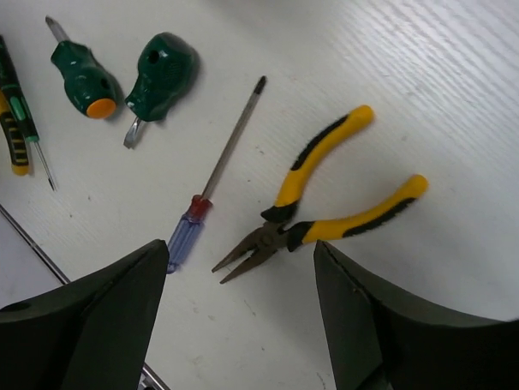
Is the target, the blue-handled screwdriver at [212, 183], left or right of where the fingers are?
Left!
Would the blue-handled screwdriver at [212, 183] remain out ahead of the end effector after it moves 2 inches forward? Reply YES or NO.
YES.
